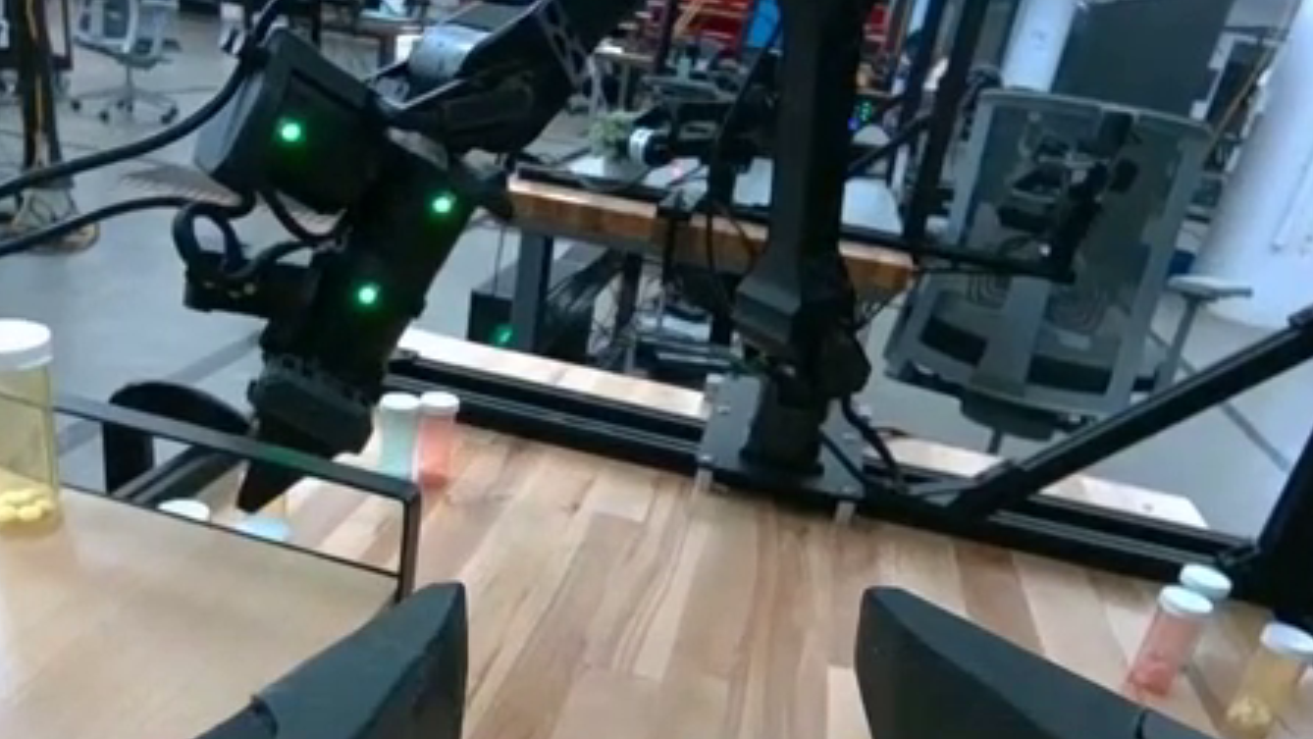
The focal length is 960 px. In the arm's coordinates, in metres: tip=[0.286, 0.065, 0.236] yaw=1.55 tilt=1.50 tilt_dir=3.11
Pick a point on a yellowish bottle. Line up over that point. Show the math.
Yellowish bottle: at (10, 422)
Where the gripper would land: below the image
Gap right in the image ≈ -0.178 m
Gap up in the image ≈ 0.169 m
Image right, in the arm's axes = (cos(yaw), sin(yaw)) = (cos(1.55), sin(1.55)) = (0.021, 1.000)
Image up, in the arm's axes = (-sin(yaw), cos(yaw)) = (-1.000, 0.021)
Move = gap right × image right + gap up × image up = -0.178 × (0.021, 1.000) + 0.169 × (-1.000, 0.021) = (-0.173, -0.174) m
Goal = tip + move = (0.286, 0.065) + (-0.173, -0.174) = (0.113, -0.109) m
Distance to move = √((-0.173)² + (-0.174)²) = 0.245 m
Lined up before the move (within 0.02 m)? 0.245 ≥ 0.02, so no
